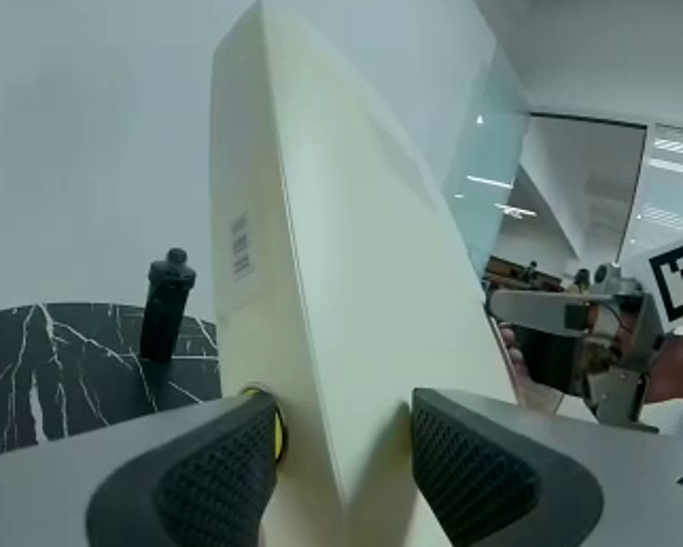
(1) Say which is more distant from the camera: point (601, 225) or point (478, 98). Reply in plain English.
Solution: Farther: point (601, 225)
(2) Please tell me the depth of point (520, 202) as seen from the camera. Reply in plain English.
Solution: It's about 414.6 centimeters away.
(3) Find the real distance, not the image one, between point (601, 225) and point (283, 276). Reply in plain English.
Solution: About 568.5 centimeters apart.
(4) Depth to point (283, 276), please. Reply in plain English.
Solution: 10.5 centimeters or so.
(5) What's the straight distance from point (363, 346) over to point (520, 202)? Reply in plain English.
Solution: I'd say 487.8 centimeters.
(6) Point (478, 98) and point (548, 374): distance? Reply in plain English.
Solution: My estimate is 220.8 centimeters.
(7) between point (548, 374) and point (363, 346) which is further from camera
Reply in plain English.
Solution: Point (548, 374) is the more distant one.
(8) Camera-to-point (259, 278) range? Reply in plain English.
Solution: I'd estimate 10.9 centimeters.
